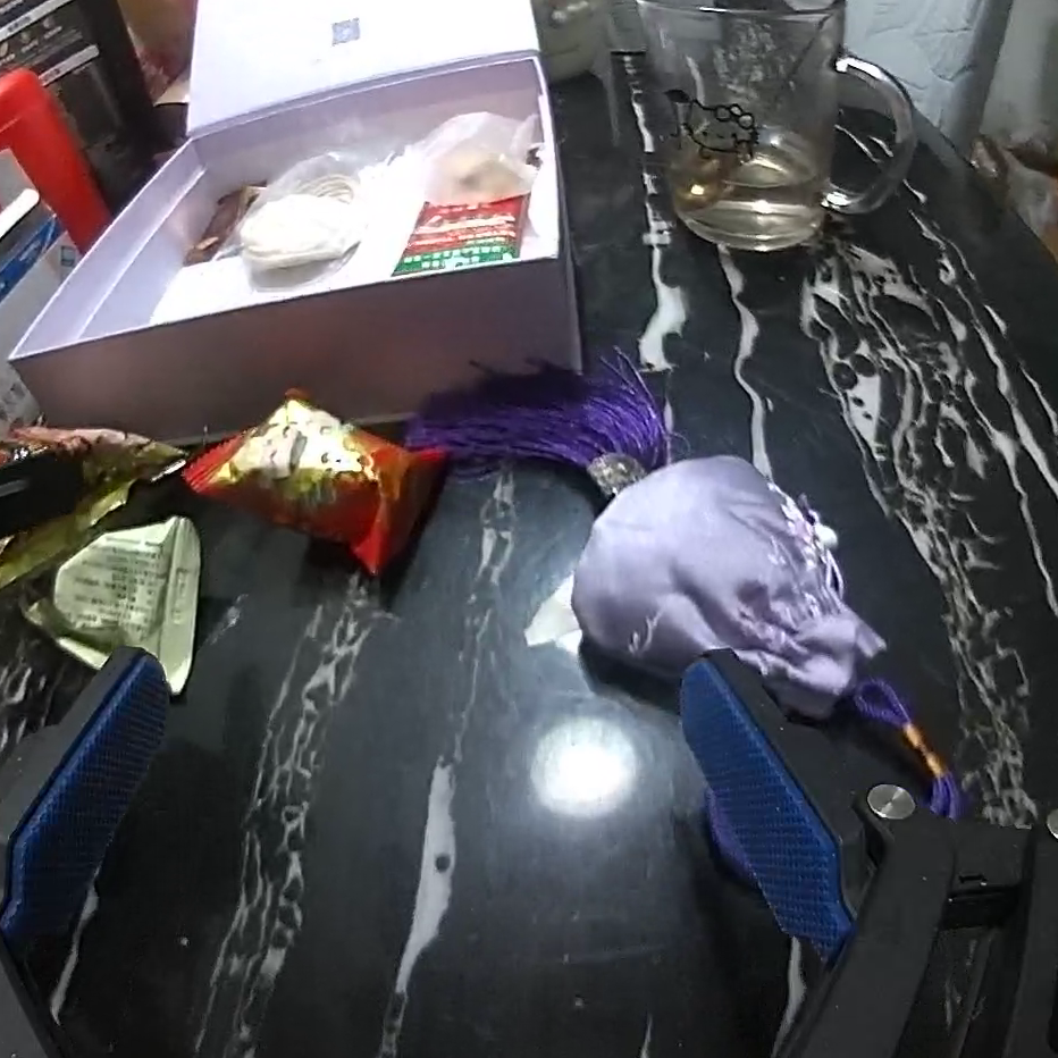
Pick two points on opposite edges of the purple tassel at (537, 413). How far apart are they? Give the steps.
Physical span ~ 8.4 cm
Opposite edges: (414, 416), (660, 412)
Span in the image = sqrt((660 - 414)**2 + (416 - 412)**2) = 246 px
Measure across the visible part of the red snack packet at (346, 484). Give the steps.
Physical span ~ 6.0 cm
Opposite edges: (238, 434), (419, 518)
Span in the image = sqrt((419 - 238)**2 + (518 - 434)**2) = 200 px
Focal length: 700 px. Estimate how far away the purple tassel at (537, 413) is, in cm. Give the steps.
Depth = focal length * physical span / span in the image = 700 * 8.4 / 246 = 23.9 cm
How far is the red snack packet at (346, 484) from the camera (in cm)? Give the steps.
Depth = focal length * physical span / span in the image = 700 * 6.0 / 200 = 21.0 cm
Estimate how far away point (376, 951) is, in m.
0.13
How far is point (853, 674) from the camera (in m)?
0.12
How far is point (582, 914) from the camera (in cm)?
12.9
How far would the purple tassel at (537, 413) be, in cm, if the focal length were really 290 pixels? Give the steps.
Depth = focal length * physical span / span in the image = 290 * 8.4 / 246 = 9.9 cm
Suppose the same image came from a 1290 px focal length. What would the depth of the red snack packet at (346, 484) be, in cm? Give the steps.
Depth = focal length * physical span / span in the image = 1290 * 6.0 / 200 = 38.7 cm
